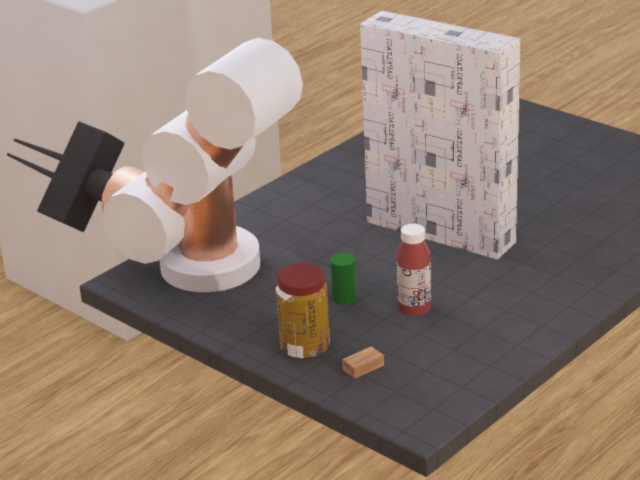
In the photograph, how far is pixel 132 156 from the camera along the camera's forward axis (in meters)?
3.151

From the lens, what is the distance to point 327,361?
6.268ft

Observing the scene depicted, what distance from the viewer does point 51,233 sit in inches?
131.99

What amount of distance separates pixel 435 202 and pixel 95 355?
1365mm

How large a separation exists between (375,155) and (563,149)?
39.5 cm

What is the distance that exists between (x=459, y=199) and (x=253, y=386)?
417 mm

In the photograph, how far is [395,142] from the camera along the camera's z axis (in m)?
2.118

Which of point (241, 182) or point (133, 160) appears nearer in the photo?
point (133, 160)

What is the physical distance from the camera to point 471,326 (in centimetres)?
196.5

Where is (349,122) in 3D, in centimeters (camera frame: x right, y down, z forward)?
(8.4, -33.3, 424.1)

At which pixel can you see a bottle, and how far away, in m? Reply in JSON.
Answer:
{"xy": [413, 272], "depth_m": 1.959}

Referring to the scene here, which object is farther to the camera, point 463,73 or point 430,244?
point 430,244

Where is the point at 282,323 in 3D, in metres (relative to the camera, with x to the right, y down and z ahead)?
(-0.048, 0.106, 1.899)

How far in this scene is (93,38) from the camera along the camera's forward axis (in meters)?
2.969

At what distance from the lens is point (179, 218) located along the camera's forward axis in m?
2.041

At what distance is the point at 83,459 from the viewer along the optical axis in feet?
9.728

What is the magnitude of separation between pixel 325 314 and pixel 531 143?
66.7 centimetres

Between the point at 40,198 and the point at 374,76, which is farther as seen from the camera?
the point at 40,198

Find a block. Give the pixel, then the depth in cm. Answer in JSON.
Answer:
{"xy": [363, 362], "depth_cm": 187.5}
